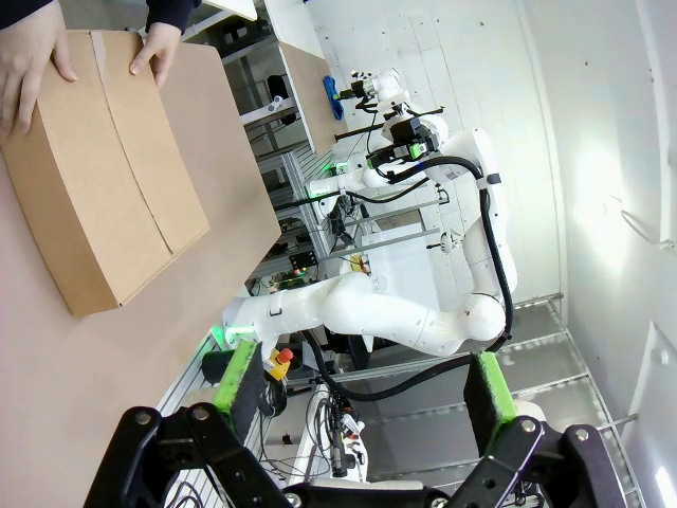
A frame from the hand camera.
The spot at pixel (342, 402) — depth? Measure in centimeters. 132 centimeters
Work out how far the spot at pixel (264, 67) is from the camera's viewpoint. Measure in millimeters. 2982 millimeters
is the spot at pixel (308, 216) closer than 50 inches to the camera Nope
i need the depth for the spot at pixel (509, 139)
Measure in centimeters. 300 centimeters
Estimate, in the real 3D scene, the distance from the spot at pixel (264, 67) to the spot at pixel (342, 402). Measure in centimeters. 281 centimeters
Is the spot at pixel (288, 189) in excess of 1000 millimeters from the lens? Yep
